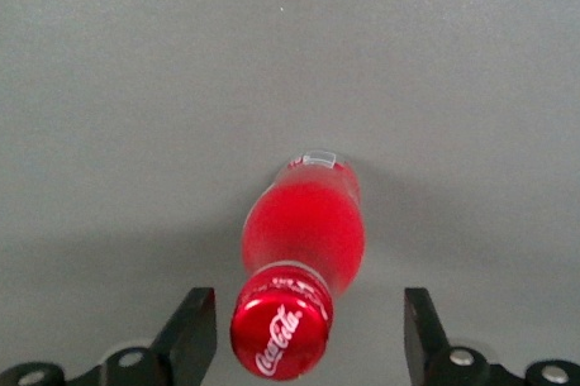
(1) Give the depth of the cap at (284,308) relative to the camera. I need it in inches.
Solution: Depth: 4.9 in.
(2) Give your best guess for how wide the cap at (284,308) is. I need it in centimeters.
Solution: I'd put it at 2.5 cm.
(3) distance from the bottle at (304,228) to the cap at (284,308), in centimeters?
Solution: About 4.8 cm, straight-line.
